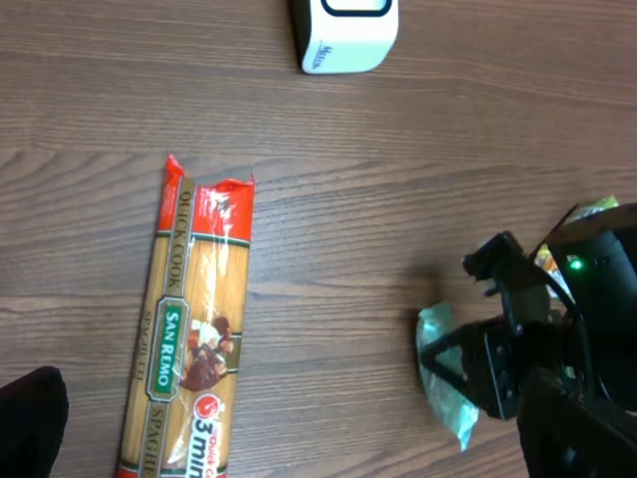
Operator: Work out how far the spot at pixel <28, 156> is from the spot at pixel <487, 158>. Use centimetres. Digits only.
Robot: 46.3
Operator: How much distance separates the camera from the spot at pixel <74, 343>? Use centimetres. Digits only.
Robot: 33.6
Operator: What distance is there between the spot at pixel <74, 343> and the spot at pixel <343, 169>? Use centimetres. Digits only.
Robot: 29.1
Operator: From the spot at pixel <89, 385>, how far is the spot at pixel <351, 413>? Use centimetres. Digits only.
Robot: 23.0
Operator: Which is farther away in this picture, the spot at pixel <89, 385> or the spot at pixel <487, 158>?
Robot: spot at pixel <487, 158>
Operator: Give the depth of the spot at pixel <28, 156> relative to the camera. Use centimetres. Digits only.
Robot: 34.6
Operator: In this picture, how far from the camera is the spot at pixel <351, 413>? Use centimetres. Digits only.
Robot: 40.3
